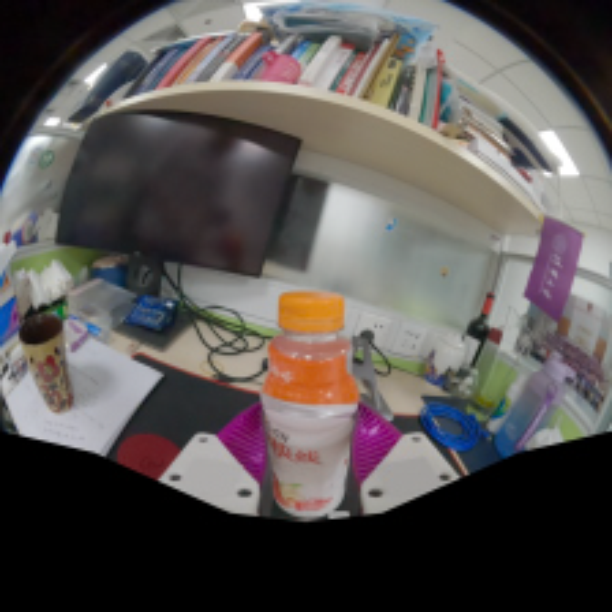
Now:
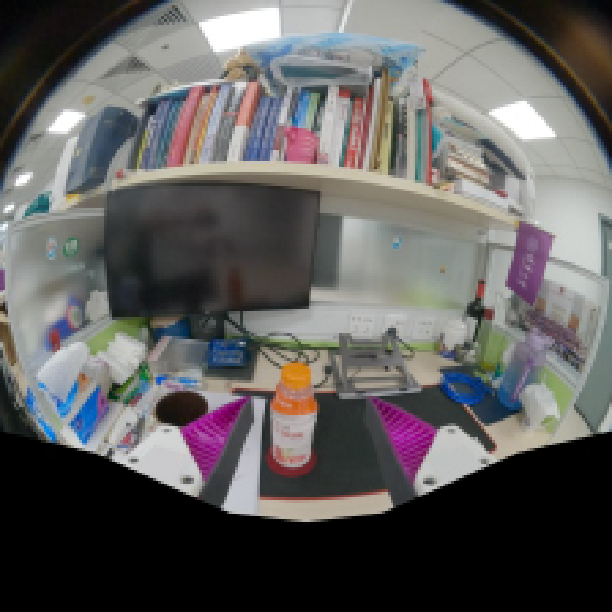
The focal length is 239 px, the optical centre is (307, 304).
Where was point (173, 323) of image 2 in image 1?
[111, 267]
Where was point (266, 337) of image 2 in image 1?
[205, 309]
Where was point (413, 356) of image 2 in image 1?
[390, 374]
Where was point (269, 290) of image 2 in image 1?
[212, 242]
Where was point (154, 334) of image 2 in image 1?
[90, 275]
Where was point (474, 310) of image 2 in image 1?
[476, 329]
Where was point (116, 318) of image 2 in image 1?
[59, 244]
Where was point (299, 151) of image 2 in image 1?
[276, 74]
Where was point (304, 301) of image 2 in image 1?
[256, 271]
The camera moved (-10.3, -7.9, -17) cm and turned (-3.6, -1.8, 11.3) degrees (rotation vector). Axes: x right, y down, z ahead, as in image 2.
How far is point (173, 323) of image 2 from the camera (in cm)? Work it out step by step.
Same point in image 1: (111, 267)
Lens distortion: too large to triangulate
Estimated depth ≈ 61.3 cm
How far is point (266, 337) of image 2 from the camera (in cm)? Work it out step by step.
Same point in image 1: (205, 309)
Lens distortion: too large to triangulate
Estimated depth ≈ 73.6 cm
